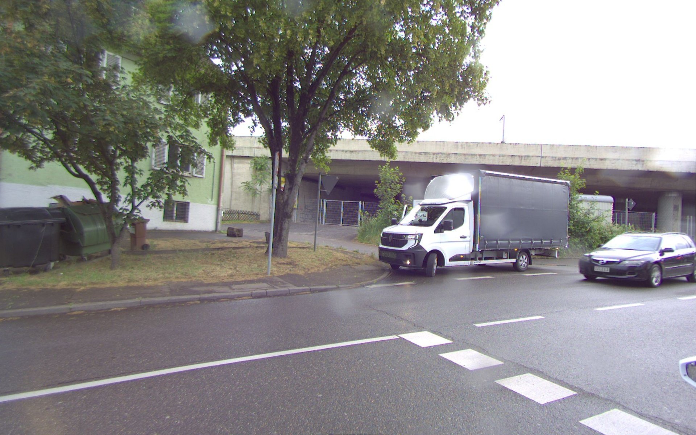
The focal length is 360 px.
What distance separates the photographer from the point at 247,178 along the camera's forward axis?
3235cm

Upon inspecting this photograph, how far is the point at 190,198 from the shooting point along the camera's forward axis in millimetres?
17137

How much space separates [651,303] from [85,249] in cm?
1280

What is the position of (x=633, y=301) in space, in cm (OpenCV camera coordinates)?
(569, 158, 717)

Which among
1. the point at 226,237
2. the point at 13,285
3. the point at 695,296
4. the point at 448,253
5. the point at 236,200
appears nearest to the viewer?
the point at 13,285

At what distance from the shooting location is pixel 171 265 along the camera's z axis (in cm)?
930

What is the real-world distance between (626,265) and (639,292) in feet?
6.92

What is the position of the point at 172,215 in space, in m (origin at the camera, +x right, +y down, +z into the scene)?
(-8.33, -0.23, 16.72)

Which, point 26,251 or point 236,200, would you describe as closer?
point 26,251

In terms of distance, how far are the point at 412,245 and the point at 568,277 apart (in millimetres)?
4615

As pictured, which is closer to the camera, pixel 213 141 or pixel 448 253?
pixel 448 253

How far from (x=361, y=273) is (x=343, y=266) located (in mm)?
970

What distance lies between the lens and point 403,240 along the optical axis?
1059 cm

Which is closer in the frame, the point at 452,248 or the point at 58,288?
the point at 58,288

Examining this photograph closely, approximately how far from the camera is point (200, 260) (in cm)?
1021

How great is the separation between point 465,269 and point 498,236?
5.04ft

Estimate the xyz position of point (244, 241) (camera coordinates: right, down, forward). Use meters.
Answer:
(-4.04, 0.79, 13.54)

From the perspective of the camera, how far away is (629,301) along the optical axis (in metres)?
7.24

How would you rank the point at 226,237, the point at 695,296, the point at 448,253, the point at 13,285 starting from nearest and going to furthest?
the point at 13,285, the point at 695,296, the point at 448,253, the point at 226,237

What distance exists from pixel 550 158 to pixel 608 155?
4.25 metres

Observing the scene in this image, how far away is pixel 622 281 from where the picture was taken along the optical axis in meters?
10.0

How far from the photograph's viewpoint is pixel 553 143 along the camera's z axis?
2855 cm

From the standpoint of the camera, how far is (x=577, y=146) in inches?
1114
